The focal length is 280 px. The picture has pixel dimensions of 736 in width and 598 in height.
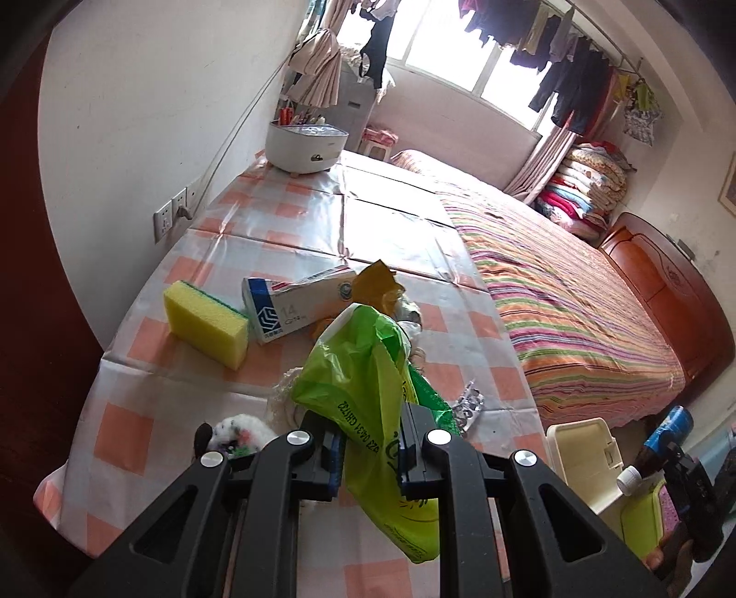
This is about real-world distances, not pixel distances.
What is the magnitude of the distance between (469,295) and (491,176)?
108.33 inches

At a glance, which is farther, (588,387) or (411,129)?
(411,129)

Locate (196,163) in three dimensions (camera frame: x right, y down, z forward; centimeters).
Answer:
(-52.8, -45.7, 66.5)

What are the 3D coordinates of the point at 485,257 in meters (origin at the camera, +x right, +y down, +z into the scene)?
(0.295, -0.137, 0.659)

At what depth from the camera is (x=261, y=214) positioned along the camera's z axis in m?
0.459

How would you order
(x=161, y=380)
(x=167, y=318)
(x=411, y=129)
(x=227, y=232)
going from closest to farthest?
(x=161, y=380), (x=167, y=318), (x=227, y=232), (x=411, y=129)

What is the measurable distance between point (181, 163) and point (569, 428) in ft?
3.473

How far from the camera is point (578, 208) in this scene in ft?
6.376

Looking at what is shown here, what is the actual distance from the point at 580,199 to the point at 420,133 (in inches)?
64.91

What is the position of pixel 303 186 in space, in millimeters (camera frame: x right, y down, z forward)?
(-148, -290, 594)

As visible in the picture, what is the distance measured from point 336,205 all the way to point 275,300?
0.358 meters

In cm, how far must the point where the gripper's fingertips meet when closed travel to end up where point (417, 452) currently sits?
6.0

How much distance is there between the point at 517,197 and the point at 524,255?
2281 millimetres

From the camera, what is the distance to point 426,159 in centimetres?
129.7

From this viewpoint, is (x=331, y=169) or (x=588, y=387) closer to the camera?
(x=588, y=387)

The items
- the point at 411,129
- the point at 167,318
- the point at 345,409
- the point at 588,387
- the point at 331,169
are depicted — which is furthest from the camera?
the point at 411,129

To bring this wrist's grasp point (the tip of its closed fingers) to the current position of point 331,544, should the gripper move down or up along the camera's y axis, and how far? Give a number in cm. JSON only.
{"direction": "down", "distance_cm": 15.5}

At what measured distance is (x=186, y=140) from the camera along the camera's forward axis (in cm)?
54.5

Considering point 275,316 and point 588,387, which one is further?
point 588,387

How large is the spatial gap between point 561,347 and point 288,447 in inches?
23.60

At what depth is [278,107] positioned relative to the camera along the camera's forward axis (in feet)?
4.161

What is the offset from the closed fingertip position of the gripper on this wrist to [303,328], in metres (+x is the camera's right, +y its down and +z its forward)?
(-0.075, -0.016, 0.192)

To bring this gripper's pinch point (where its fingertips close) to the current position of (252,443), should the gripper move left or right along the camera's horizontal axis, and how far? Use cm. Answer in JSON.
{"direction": "left", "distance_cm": 8.2}

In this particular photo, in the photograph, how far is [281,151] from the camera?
22.36 inches

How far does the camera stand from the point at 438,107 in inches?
81.94

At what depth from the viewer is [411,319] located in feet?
1.061

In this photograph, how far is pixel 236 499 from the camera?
0.192 ft
